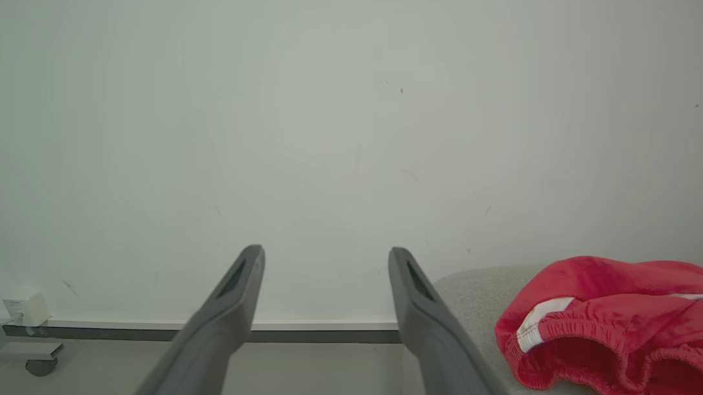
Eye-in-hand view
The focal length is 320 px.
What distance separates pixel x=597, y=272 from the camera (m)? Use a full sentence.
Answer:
Pixel x=597, y=272 appears at a camera distance of 0.291 metres.
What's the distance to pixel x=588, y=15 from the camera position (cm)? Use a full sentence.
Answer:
Pixel x=588, y=15 appears at a camera distance of 58.0 centimetres.
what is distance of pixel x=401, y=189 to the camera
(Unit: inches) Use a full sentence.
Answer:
Pixel x=401, y=189 lies at roughly 26.7 inches from the camera.
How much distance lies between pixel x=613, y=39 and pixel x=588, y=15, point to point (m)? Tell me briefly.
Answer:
Straight-line distance, pixel x=613, y=39 to pixel x=588, y=15: 0.063 metres.
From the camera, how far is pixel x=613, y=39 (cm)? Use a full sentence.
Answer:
The estimated depth of pixel x=613, y=39 from the camera is 58.9 centimetres.
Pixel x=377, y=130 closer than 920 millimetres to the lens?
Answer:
Yep.
